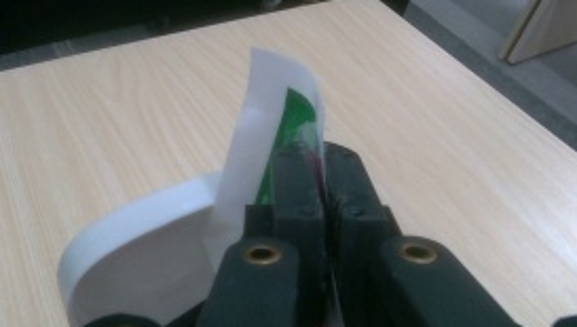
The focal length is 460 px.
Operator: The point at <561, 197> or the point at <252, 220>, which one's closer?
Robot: the point at <252, 220>
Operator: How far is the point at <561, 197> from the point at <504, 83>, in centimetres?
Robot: 141.4 centimetres
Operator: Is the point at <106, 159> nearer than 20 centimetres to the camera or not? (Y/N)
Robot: N
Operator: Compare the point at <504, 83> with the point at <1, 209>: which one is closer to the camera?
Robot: the point at <1, 209>
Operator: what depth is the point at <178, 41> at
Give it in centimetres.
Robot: 46.4 centimetres
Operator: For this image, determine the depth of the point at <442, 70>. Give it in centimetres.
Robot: 50.2 centimetres
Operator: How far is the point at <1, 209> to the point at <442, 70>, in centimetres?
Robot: 43.4 centimetres
